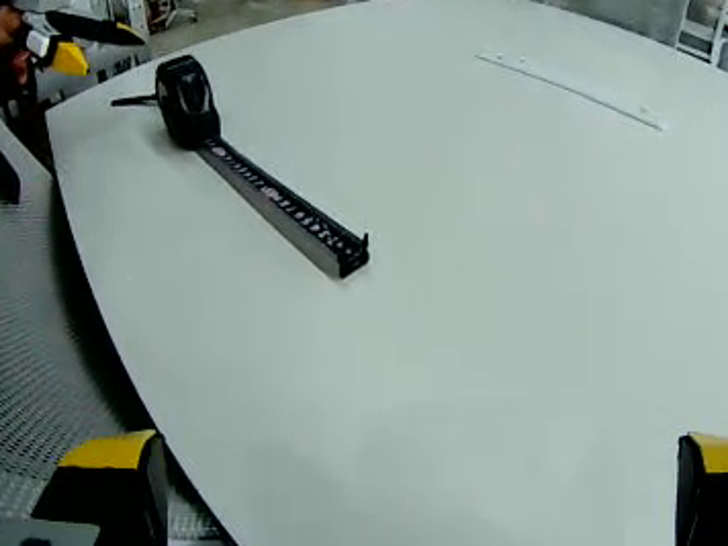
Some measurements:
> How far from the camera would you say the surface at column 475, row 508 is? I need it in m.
0.18 meters
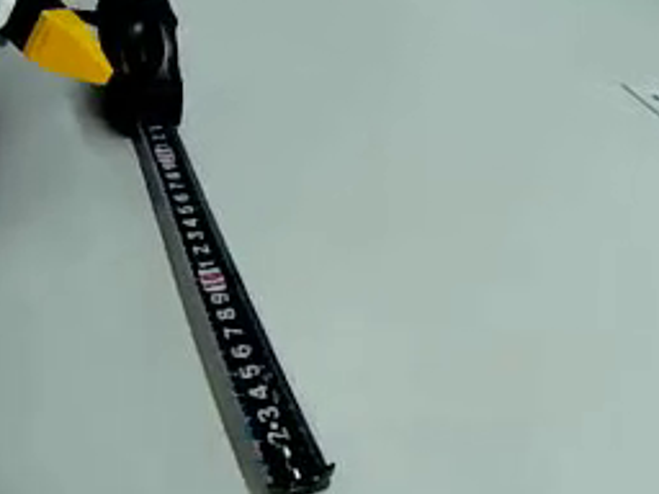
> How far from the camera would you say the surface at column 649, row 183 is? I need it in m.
0.35 meters
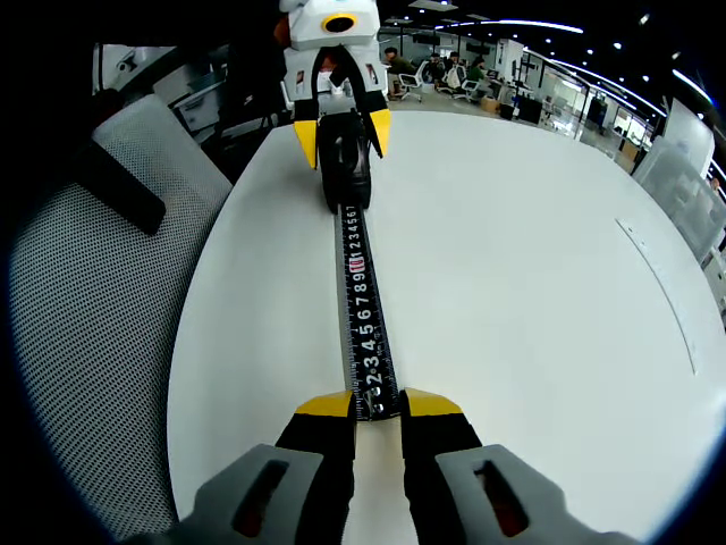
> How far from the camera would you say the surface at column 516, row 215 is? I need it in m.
0.22 meters
